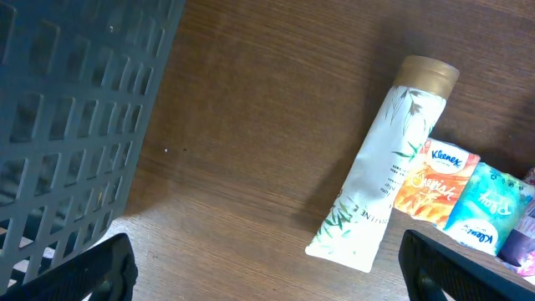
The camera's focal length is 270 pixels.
Lining up the fingers on the smooth brown-capped tube means moving them 13.6 centimetres right and 2.9 centimetres up.
To point right at the grey basket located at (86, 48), I need to shift 11.0 centimetres left and 5.6 centimetres up.
From the fingertips, the distance to the teal pack comes to 25.6 centimetres.
The forward distance from the fingertips along the gripper's pointing direction to the smooth brown-capped tube is 16.5 centimetres.
In the pointing direction, the distance still to close between the jaws and the grey basket is 10.3 centimetres.
